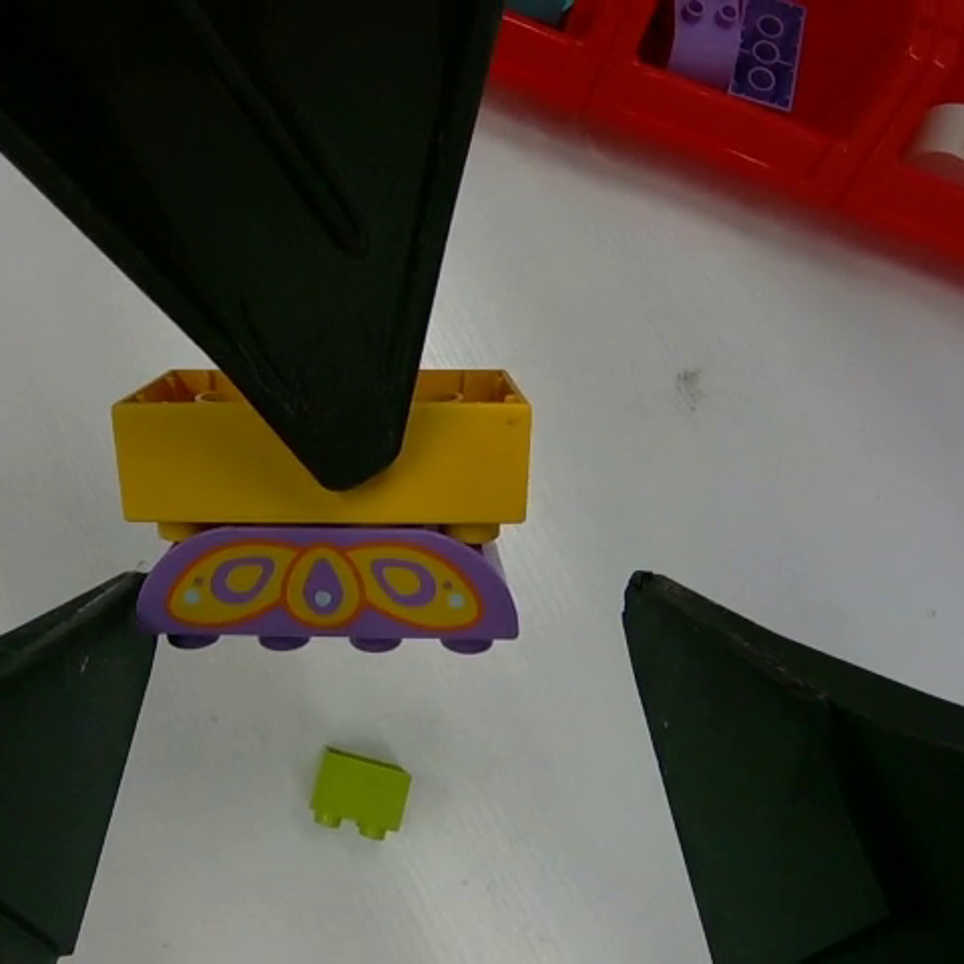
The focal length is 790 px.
Prompt: From the camera's view, is the purple brick at (766, 69) to the left of my hand?
Response: No.

Prompt: If the purple brick at (766, 69) marks the destination, how far should the lime green brick at (364, 792) travel left/right, up/down and forward/back as the camera sees it? Give it in millimeters.
Response: right by 185, up by 297, forward by 101

